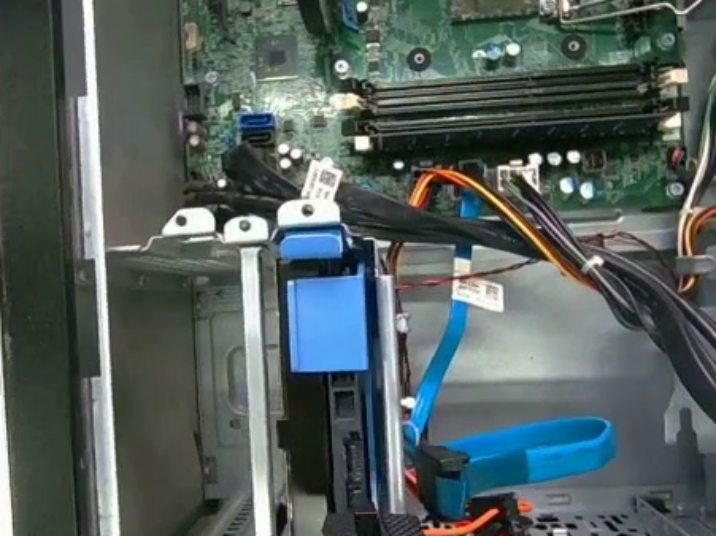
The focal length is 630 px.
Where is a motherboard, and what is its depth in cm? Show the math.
Location: (389, 46)
Endpoints: (184, 61), (680, 61)
Size in pixels = 680 − 184 = 496 px
Real size ≈ 24.5 cm
Depth = focal length × real size / size in pixels = 630 × 24.5 / 496 = 31.1 cm
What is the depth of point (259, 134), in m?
0.314
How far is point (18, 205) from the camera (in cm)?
16.6
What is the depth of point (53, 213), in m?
0.166
